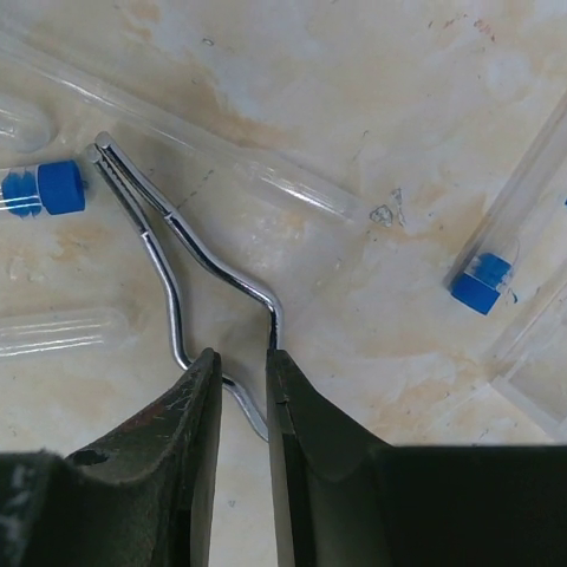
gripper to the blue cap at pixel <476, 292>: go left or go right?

right

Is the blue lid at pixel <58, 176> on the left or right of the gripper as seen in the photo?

left

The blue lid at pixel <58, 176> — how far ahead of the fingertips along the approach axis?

0.019 m

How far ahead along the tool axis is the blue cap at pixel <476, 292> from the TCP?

0.018 m

